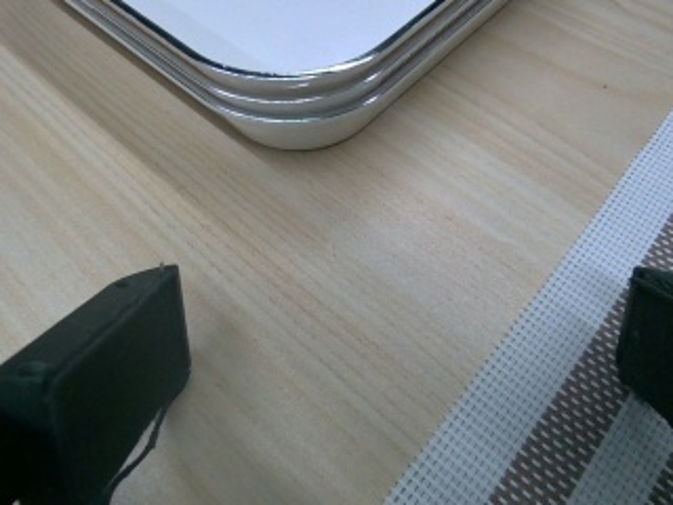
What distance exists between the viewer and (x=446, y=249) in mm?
108

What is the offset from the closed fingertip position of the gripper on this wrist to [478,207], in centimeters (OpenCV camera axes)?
(2.1, -1.8, 0.1)

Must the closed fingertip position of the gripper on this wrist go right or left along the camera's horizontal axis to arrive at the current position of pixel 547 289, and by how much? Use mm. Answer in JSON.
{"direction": "right", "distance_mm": 33}

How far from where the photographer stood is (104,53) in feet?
0.473

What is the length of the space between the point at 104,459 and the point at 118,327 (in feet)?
0.059

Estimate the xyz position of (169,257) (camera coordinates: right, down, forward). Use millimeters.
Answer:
(-39, 1, 110)

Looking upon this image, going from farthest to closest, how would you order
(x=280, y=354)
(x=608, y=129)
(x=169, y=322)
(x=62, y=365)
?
(x=608, y=129) > (x=280, y=354) > (x=169, y=322) > (x=62, y=365)

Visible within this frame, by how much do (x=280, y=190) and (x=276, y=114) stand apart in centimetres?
2.1

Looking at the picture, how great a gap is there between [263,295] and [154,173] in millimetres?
47

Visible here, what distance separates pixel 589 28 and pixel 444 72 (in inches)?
2.09

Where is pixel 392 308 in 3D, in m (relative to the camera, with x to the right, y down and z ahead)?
(0.013, 0.012, 0.102)

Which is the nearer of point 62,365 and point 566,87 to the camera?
point 62,365

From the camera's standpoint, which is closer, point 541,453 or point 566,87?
point 541,453

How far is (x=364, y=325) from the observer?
10.0 centimetres

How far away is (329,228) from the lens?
112 mm

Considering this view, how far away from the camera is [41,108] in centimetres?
13.5

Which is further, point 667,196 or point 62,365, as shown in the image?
point 667,196

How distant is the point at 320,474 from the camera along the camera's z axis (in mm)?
87

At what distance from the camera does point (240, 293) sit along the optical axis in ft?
0.345

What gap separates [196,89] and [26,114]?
0.062 metres

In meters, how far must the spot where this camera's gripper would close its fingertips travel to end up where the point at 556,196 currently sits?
0.046

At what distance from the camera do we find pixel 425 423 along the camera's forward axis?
0.295ft

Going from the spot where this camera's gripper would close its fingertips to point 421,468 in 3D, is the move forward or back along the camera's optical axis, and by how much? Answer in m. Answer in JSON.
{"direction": "back", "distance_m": 0.025}

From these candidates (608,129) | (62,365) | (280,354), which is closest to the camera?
(62,365)

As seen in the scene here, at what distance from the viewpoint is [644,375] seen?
0.247ft

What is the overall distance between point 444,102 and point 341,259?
5.8 centimetres

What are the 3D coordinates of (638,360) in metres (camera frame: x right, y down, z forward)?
(0.053, 0.019, 0.076)
